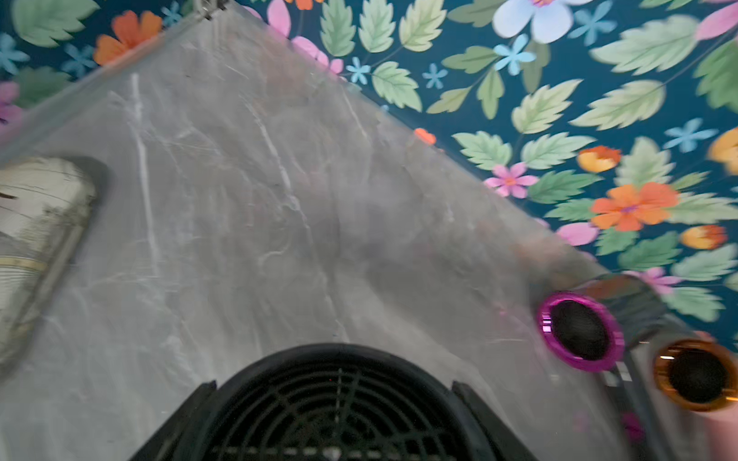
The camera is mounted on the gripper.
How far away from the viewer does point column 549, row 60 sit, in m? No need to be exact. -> 0.33 m
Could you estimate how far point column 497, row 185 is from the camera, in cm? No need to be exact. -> 45 cm
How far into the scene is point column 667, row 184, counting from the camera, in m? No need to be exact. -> 0.38 m
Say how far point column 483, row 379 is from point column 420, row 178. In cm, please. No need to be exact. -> 22 cm
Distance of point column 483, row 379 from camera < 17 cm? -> no
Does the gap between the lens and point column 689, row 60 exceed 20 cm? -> yes
